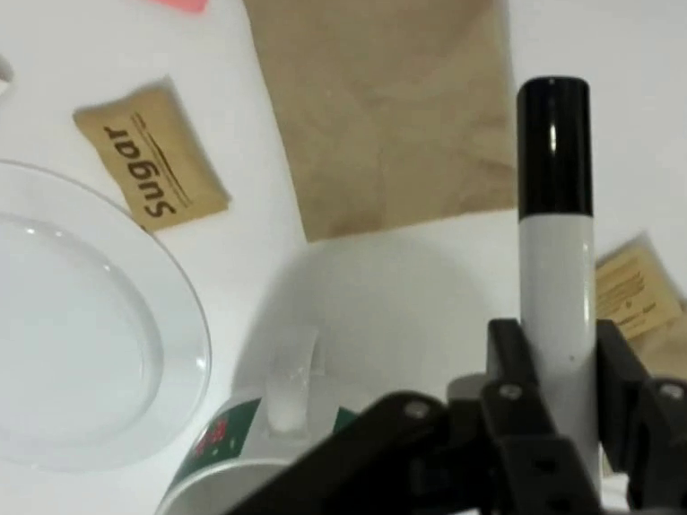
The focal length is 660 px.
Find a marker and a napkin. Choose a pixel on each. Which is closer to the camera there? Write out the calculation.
Marker: pixel (557, 268), depth ~ 15.2 cm
Napkin: pixel (389, 100), depth ~ 28.7 cm
Depths: 15.2 < 28.7
Closer to the camera: marker
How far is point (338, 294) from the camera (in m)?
0.335
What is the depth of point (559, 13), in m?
0.274
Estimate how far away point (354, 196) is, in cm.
30.7
